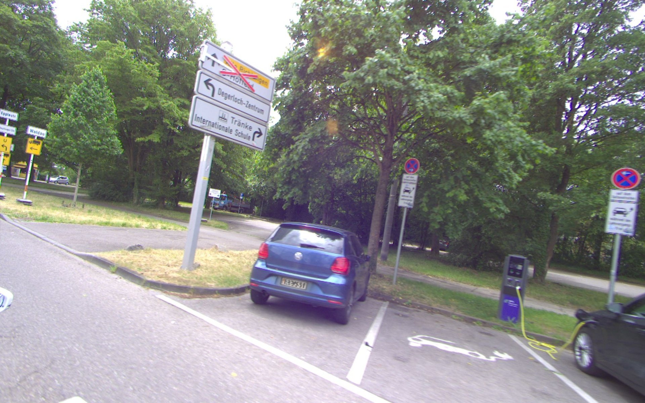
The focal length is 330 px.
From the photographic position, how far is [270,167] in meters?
10.1

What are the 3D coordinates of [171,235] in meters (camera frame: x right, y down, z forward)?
(-5.83, 0.92, 12.64)

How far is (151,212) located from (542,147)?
23.5 m

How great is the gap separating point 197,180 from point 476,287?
33.1m

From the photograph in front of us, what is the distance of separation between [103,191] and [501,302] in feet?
95.6

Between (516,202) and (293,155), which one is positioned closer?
(293,155)

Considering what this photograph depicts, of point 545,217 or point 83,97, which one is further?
point 83,97

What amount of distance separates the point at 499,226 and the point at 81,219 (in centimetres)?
1650

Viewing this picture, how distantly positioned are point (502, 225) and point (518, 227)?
82cm

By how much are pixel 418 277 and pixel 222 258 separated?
7.19 metres

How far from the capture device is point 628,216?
649 centimetres

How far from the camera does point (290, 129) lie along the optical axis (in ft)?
31.4

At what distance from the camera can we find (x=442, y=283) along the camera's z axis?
1146cm

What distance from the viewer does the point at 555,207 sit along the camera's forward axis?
12.0 metres

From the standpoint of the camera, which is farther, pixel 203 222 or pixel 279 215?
pixel 279 215

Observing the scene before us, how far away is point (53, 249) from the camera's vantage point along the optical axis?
7185 mm

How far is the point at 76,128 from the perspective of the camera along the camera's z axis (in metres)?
15.0

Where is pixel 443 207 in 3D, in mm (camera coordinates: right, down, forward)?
(2935, -77, 8142)

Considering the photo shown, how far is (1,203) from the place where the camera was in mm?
12637

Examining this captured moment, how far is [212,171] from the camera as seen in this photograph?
36.5 meters

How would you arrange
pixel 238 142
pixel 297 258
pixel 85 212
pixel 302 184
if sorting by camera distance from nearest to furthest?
pixel 297 258 → pixel 238 142 → pixel 302 184 → pixel 85 212

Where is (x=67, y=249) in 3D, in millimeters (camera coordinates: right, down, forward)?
(-5641, 817, 7272)

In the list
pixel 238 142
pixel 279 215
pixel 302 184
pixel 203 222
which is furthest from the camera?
pixel 279 215
